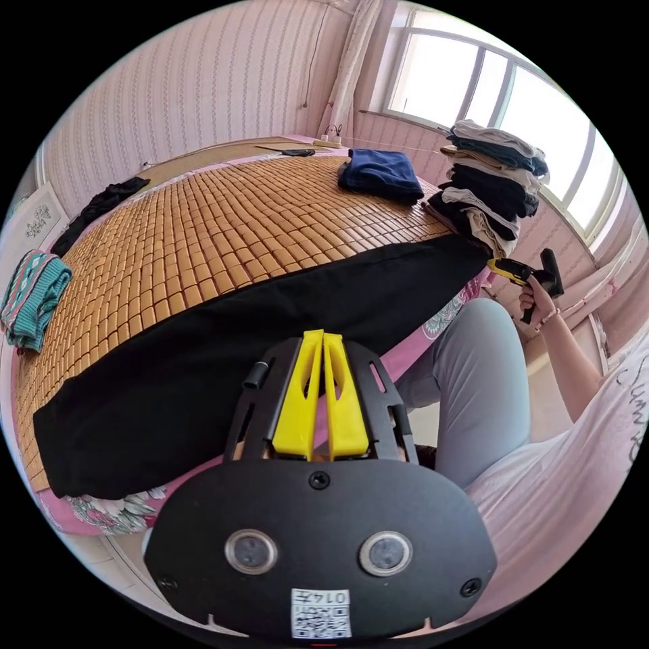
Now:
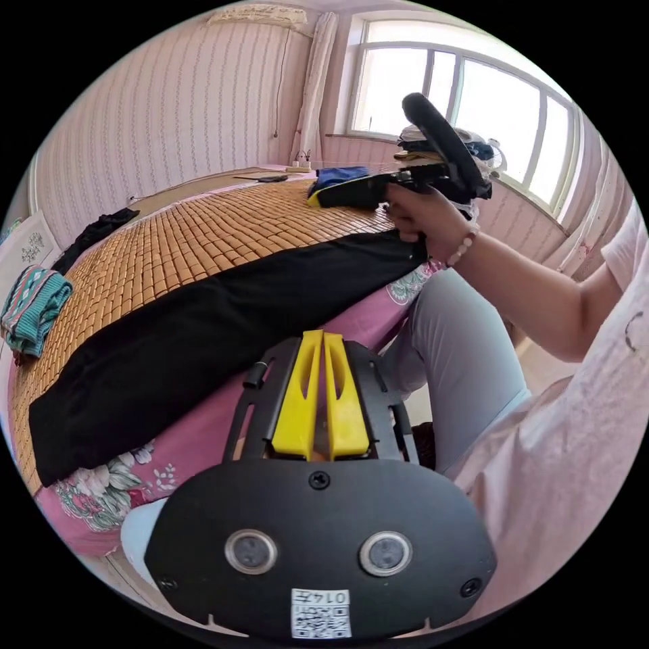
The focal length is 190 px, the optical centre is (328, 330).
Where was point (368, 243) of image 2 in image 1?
[408, 257]
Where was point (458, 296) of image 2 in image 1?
[492, 337]
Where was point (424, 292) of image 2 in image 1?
[457, 321]
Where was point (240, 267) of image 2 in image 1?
[257, 285]
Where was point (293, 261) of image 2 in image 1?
[320, 282]
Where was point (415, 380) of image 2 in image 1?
[425, 400]
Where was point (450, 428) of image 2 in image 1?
[451, 467]
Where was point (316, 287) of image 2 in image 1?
[346, 325]
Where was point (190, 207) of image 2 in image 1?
[203, 179]
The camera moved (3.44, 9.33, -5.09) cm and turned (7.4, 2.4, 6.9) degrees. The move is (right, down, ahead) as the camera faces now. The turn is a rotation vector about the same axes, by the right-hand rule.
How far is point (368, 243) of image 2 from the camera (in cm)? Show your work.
In image 1: (408, 257)
Lens distortion: too large to triangulate
Estimated depth ≈ 43.4 cm
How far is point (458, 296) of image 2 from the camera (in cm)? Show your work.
In image 1: (492, 337)
Lens distortion: too large to triangulate
Estimated depth ≈ 37.6 cm
